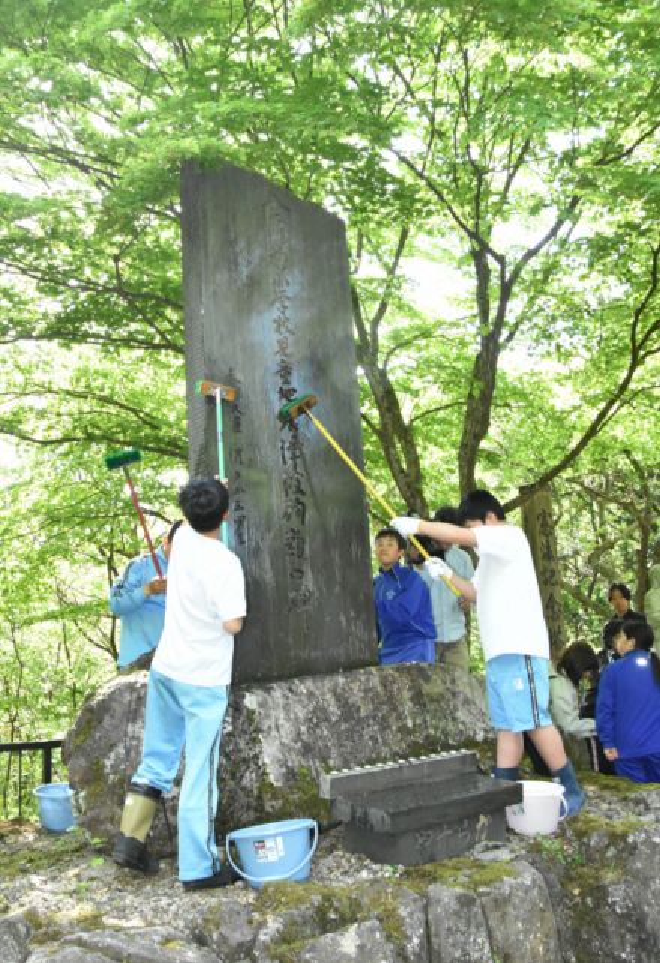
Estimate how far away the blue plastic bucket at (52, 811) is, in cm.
562.5
